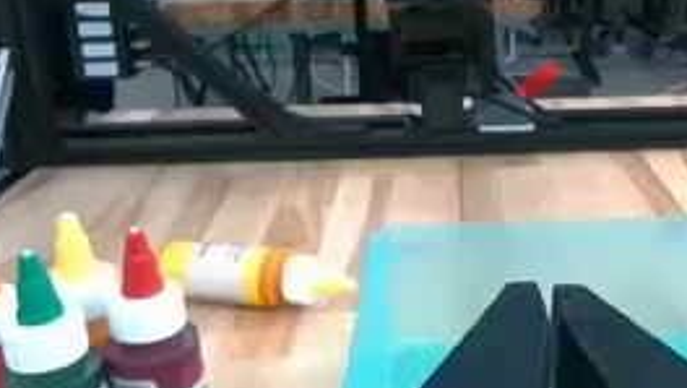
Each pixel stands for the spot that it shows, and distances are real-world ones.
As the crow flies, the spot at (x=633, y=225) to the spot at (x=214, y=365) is 23.2 cm.
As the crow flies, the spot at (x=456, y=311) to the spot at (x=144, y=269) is 18.7 cm.
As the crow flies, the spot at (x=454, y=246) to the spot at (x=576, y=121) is 39.9 cm.
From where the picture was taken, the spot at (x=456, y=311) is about 45.5 cm away.
